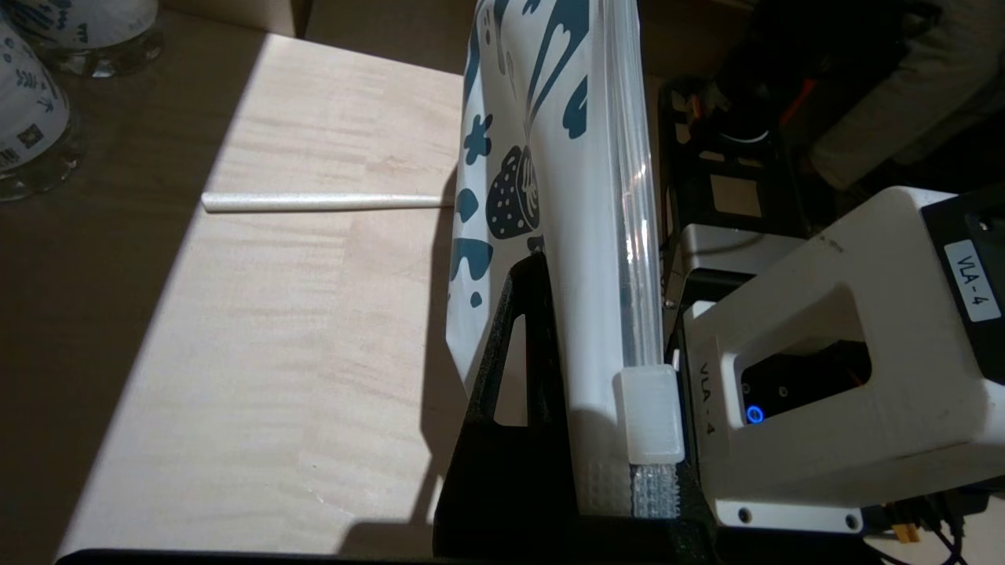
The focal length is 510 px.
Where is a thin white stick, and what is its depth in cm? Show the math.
Location: (235, 202)
Edges: (202, 202), (443, 202)
Span in pixels = 443 - 202 = 241 px
Physical span ≈ 12.6 cm
Distance from the camera = focal length * physical span / span in pixels = 510 * 12.6 / 241 = 26.7 cm
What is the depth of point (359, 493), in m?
0.228
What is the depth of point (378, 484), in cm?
23.1
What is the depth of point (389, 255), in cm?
28.0
